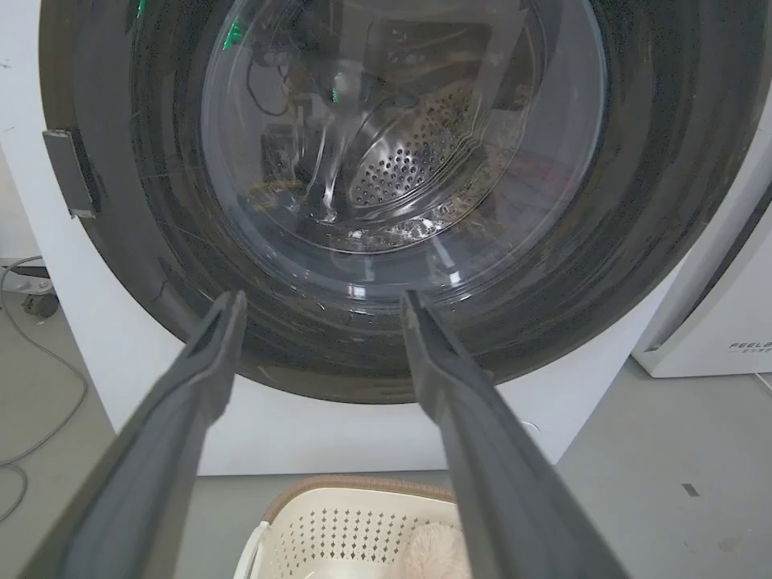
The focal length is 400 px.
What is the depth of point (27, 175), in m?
0.303
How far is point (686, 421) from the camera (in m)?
0.672
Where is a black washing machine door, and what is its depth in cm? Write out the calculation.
Pixel: (665, 202)
Opposite edges: (65, 202), (721, 202)
Span in pixels = 721 − 65 = 656 px
Real span ≈ 48.6 cm
Depth = focal length × real span / span in pixels = 400 × 48.6 / 656 = 29.6 cm
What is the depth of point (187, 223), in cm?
31.9
